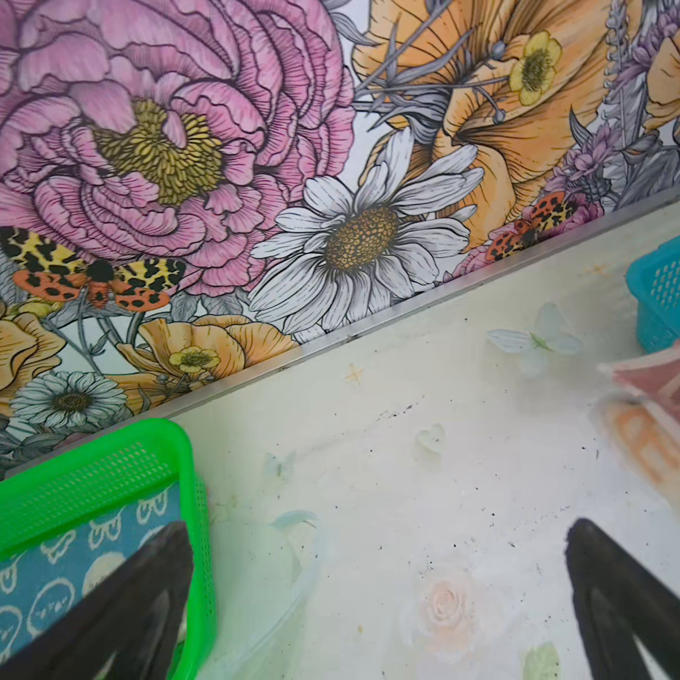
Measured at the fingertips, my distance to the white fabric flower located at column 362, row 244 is 0.429 metres.
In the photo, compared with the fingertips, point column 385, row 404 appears higher.
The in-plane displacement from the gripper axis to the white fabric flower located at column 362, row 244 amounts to 0.018 metres to the left and 0.044 metres down.
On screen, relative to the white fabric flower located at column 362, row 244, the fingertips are lower.
